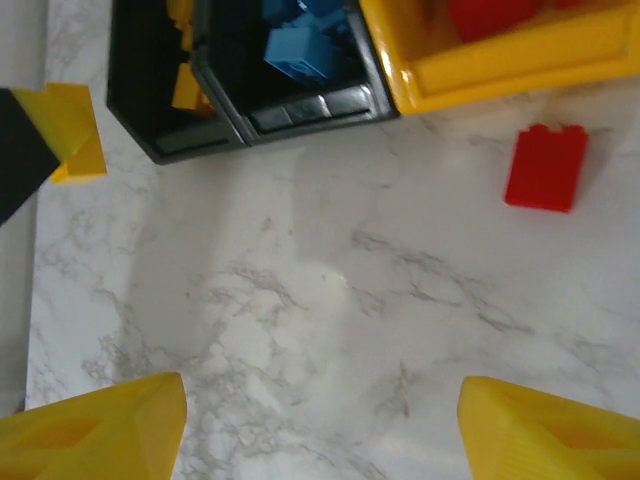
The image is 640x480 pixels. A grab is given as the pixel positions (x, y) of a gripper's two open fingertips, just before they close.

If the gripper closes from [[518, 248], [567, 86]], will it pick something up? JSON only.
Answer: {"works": false, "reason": "blocked"}

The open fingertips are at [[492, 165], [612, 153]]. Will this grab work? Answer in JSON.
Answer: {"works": true}

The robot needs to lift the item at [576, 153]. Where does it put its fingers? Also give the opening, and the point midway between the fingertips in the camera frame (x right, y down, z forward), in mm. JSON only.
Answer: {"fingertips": [[493, 164], [608, 174]], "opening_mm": 54, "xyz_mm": [120, -39, 207]}

